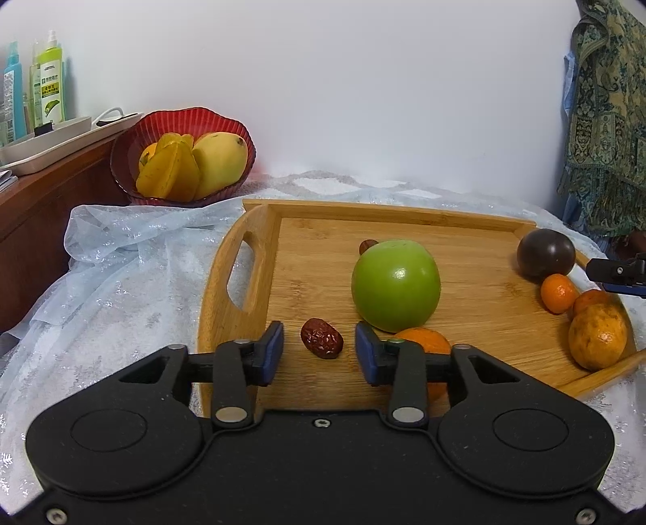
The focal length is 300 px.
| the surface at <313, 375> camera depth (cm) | 16.3 |
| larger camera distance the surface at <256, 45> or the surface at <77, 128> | surface at <256, 45> |
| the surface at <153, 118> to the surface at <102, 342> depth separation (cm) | 22.9 |
